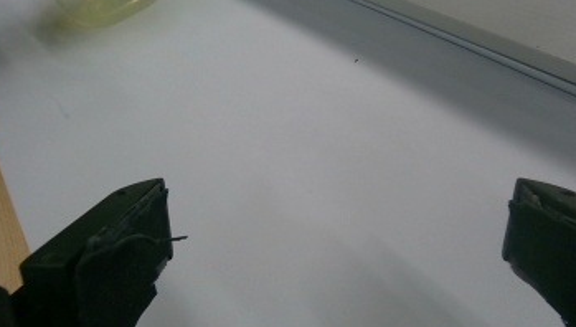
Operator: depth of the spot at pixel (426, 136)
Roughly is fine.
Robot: 7 in
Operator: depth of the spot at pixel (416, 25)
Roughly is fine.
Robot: 9 in
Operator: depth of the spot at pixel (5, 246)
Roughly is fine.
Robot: 7 in
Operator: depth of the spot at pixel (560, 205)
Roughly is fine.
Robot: 3 in
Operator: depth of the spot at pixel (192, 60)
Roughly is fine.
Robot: 10 in
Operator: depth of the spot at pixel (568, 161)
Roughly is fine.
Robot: 6 in
